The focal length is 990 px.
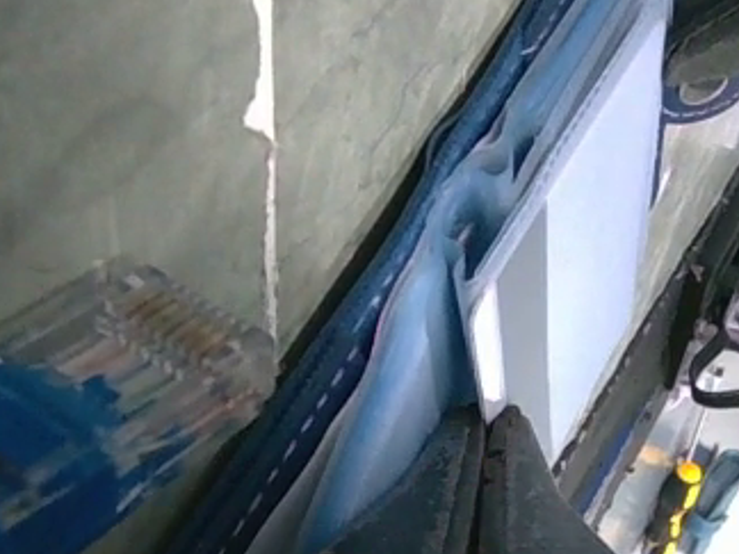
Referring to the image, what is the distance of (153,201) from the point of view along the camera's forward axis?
0.246 ft

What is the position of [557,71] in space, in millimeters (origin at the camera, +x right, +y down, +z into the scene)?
(25, -27, 128)

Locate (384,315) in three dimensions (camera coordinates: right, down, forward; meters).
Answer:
(0.002, 0.004, 0.112)

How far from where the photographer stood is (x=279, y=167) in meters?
0.09

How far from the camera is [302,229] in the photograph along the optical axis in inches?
3.77

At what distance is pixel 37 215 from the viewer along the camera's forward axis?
6.5cm

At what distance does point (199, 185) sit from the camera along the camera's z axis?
79mm

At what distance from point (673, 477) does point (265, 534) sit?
0.74 metres

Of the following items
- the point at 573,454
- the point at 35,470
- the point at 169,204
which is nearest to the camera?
the point at 35,470

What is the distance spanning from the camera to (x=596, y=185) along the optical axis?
0.15 meters

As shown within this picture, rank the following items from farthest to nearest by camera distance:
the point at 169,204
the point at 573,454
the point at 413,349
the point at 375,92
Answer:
the point at 573,454 → the point at 413,349 → the point at 375,92 → the point at 169,204

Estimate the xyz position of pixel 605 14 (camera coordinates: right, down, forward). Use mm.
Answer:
(33, -37, 135)

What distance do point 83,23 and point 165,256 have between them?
0.02 meters

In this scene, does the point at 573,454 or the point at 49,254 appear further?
the point at 573,454

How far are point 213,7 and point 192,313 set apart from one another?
0.02m

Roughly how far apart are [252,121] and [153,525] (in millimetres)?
39

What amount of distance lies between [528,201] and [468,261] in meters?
0.01

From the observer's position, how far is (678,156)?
10.35 inches

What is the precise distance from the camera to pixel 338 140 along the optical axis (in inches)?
3.75

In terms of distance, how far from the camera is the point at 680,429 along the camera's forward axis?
725mm

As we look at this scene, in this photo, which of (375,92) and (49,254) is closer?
(49,254)

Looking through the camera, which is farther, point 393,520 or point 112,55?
point 393,520

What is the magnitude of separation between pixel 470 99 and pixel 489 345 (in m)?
0.03
